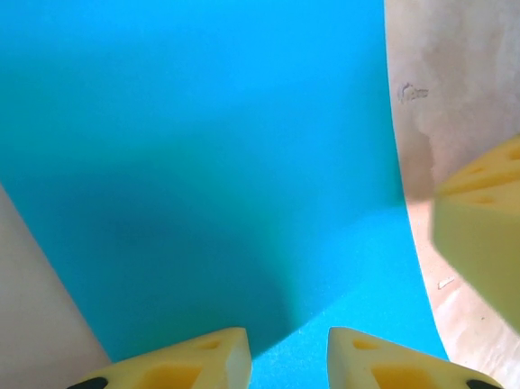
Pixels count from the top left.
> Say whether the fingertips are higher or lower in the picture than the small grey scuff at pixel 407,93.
Lower.
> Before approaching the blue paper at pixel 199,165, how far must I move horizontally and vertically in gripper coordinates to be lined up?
Left 19 millimetres / up 47 millimetres.
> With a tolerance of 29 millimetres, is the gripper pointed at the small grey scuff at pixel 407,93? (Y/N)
N
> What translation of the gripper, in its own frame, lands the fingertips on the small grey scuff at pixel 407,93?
Right 37 millimetres / up 58 millimetres / forward 45 millimetres.
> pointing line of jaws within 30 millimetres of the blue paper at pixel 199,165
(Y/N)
N
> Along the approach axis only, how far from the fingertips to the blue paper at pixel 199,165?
5 millimetres.
